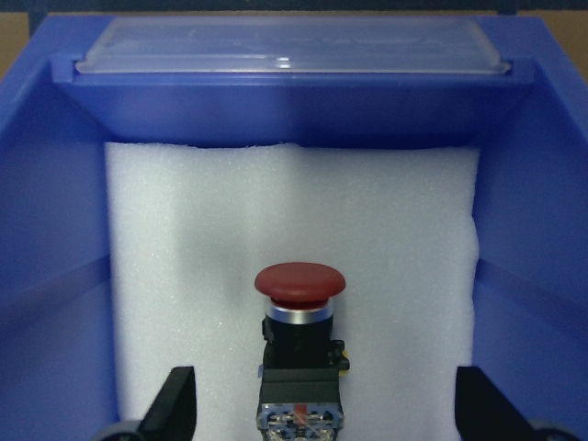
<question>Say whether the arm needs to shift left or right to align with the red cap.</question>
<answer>Left</answer>
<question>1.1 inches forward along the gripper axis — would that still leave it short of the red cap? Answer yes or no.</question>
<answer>No</answer>
